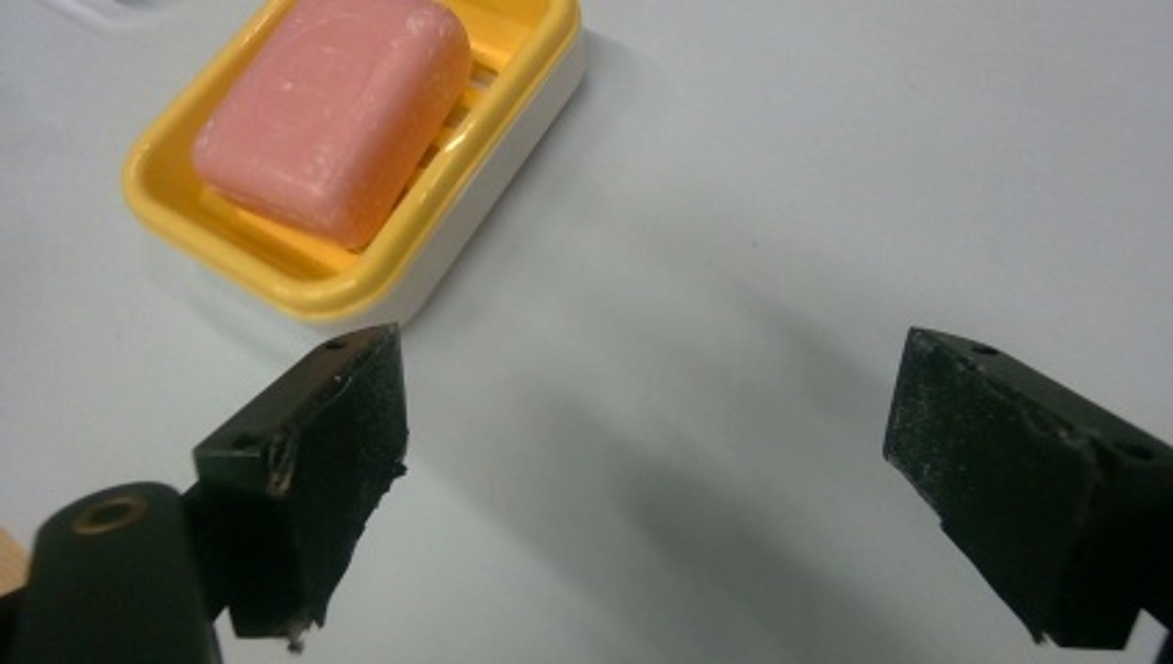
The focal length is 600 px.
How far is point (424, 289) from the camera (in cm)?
17.1
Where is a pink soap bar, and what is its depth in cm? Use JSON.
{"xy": [325, 125], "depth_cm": 16.2}
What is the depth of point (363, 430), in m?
0.082
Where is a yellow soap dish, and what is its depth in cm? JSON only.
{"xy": [283, 272], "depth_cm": 16.0}
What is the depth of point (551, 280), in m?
0.186
